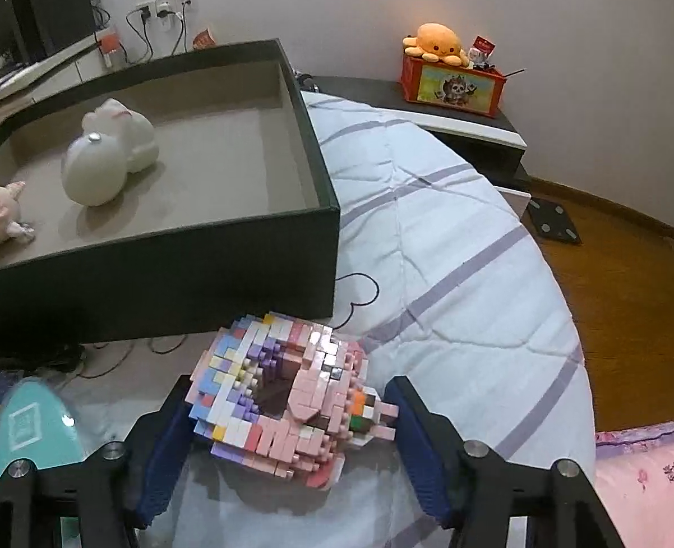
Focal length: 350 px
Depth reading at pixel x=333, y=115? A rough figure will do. About 10 inches.
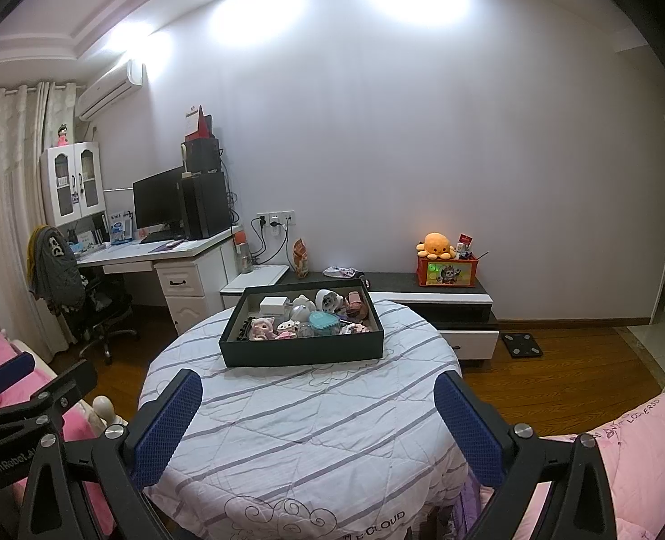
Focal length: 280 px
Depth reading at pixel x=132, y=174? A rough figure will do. About 69 inches.
